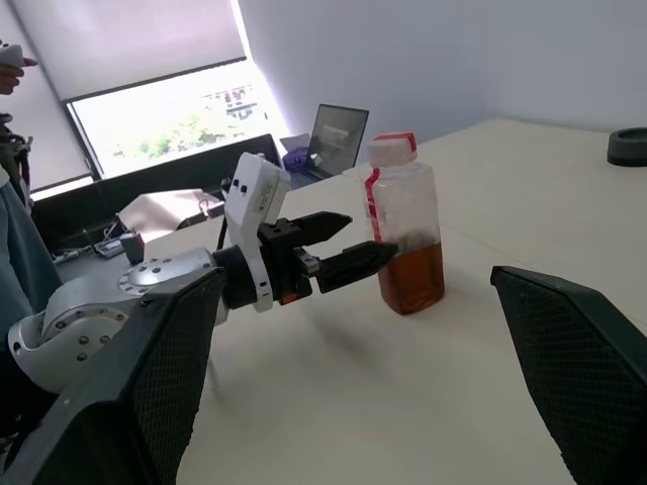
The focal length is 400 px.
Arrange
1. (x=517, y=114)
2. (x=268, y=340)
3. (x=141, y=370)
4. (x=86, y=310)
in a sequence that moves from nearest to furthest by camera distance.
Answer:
(x=141, y=370), (x=86, y=310), (x=268, y=340), (x=517, y=114)

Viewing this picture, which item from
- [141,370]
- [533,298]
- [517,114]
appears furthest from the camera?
[517,114]

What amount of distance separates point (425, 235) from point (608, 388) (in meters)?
0.28

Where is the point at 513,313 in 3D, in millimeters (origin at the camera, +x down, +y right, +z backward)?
(17, 47, -94)

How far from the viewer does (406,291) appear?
35.7 cm

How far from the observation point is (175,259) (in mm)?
289

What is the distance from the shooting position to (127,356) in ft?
0.21

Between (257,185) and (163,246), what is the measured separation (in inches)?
16.67

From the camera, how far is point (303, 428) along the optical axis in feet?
0.95

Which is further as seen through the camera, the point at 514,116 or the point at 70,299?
the point at 514,116

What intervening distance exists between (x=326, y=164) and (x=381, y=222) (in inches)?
33.20

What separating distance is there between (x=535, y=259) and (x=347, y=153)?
70.1cm

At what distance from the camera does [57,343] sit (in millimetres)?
243

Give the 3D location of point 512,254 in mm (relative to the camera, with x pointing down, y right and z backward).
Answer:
(11, 212, -423)

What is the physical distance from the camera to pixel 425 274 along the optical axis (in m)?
0.35

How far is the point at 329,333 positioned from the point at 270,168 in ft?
0.57

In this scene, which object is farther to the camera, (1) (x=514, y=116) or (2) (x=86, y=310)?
(1) (x=514, y=116)

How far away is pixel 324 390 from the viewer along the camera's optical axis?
31.4cm

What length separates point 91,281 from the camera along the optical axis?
26.6cm

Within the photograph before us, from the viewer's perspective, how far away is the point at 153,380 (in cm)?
6.3

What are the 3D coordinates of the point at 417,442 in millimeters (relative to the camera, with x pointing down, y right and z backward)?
(131, 68, -261)

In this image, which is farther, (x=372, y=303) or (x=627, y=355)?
(x=372, y=303)

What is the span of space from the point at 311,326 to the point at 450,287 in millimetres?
143
